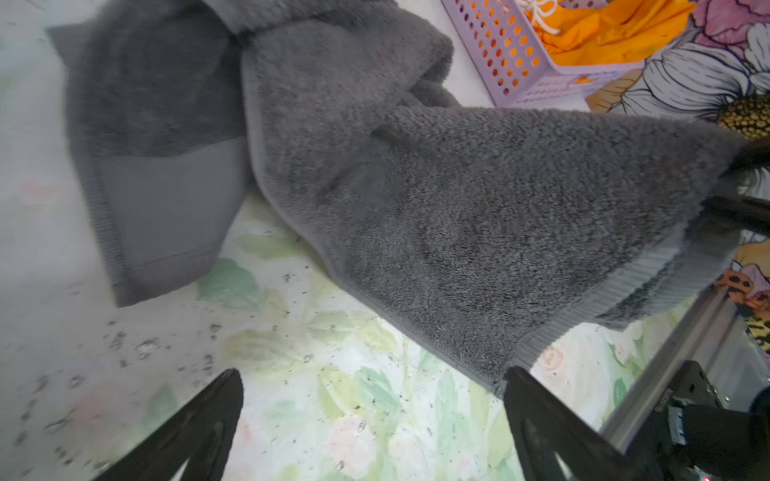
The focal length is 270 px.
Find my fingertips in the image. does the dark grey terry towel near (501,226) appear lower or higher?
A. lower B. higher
B

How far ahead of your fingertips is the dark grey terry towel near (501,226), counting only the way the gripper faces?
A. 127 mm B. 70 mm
B

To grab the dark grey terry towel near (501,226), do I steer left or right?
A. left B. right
B

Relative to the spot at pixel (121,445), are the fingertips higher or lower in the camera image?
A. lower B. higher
B

